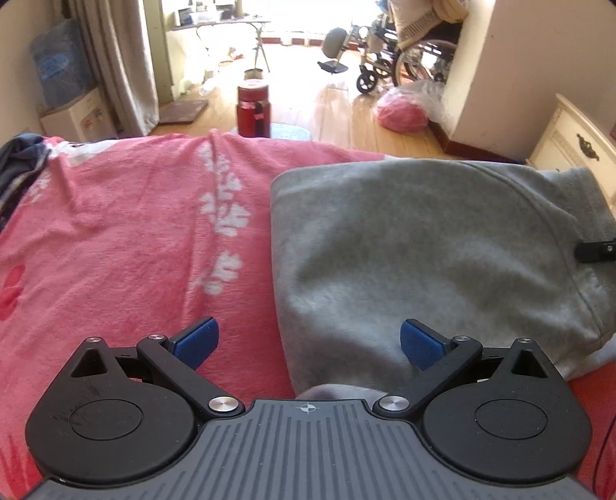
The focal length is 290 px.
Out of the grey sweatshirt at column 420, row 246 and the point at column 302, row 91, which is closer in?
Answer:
the grey sweatshirt at column 420, row 246
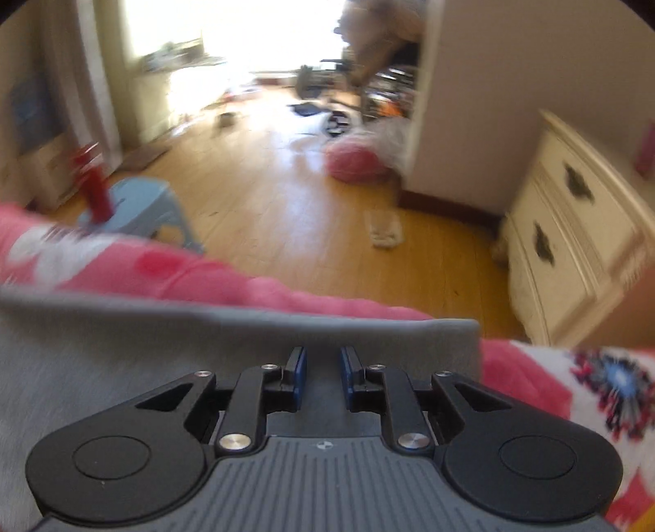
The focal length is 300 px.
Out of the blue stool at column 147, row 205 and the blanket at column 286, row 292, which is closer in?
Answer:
the blanket
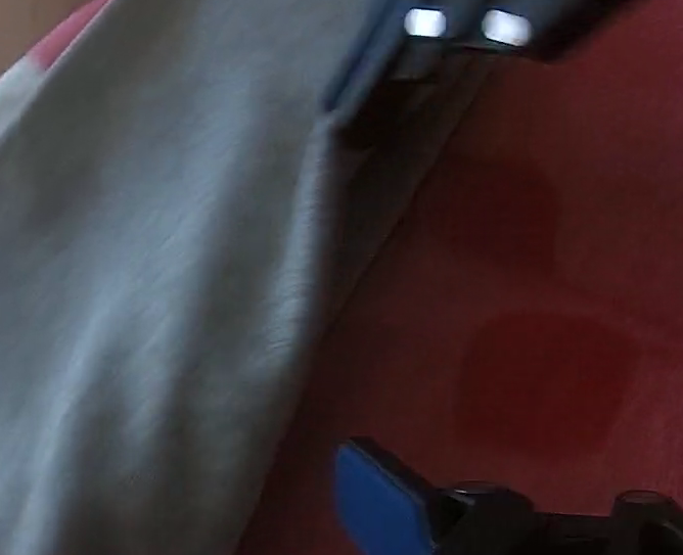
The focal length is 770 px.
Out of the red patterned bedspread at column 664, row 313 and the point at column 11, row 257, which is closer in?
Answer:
the red patterned bedspread at column 664, row 313
